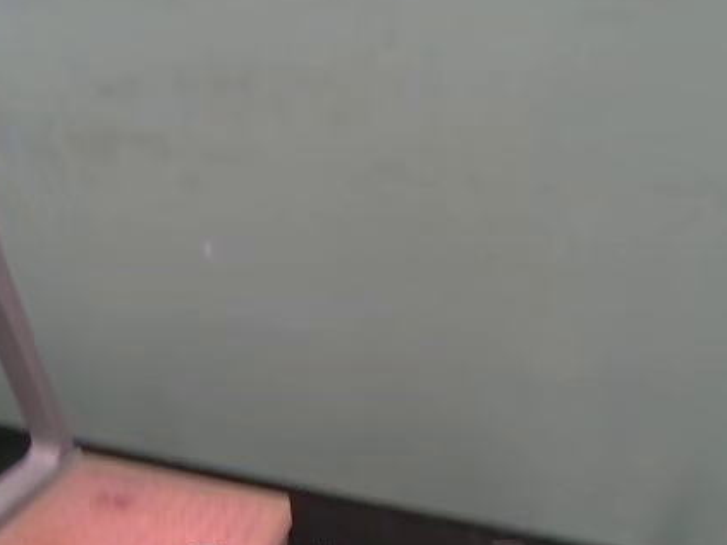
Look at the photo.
What's the distance from my viewpoint to the point at (511, 196)? Around 60.9 cm
What's the camera depth reading for the point at (696, 406)? Around 62.5 cm
Estimate how far the point at (518, 504) lies from the point at (612, 384) in the physical scene. Around 16.4 cm
Could you estimate how far the point at (612, 384) is from the camera? Around 63.6 cm
Guess how far the point at (665, 251) is from the lens. Around 59.4 cm
What's farther from the viewpoint: the point at (437, 36) or the point at (518, 504)? The point at (518, 504)
Could you check if the point at (411, 435) is closer to the camera than 40 cm? Yes or no? No
